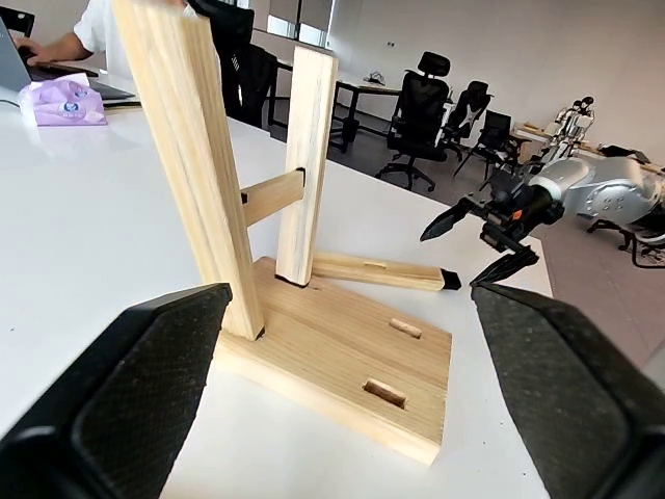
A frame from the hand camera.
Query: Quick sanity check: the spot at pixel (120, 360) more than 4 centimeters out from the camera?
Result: Yes.
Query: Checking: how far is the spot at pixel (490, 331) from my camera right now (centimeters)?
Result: Maybe 8.5 centimeters.
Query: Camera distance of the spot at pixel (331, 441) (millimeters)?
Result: About 242 millimeters.
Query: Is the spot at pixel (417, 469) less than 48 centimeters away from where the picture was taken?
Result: Yes.
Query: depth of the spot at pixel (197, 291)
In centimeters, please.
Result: 8.3 centimeters, roughly.
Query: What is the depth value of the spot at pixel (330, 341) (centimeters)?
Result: It's 29.6 centimeters away.
